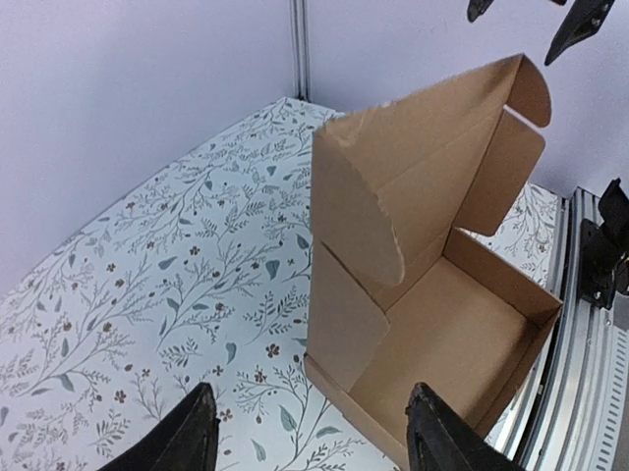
(1) How far is the box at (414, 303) displaced sideways from the gripper fingers, in cm? Use signs: + is right.
Solution: +12.8
(2) Compared with the jaws, is the brown lid on the left or the right?
Solution: right
(3) Estimate how much forward motion is left before the fingertips come level with the brown lid. I need it in cm.
Solution: 15.2
(4) how far ahead of the gripper tips is the box along its axis
I need it in cm.
Solution: 26.7
